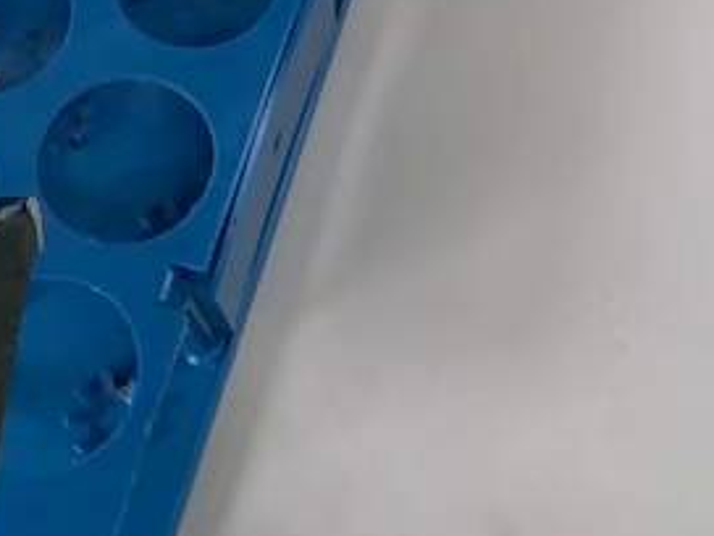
How far off is point (605, 387) from whoever took this picture? A rough figure will do. 19 centimeters
Which is further into the scene, point (492, 179) or point (177, 88)? point (492, 179)
Point (324, 413) and point (124, 30): which is further from the camera? point (324, 413)
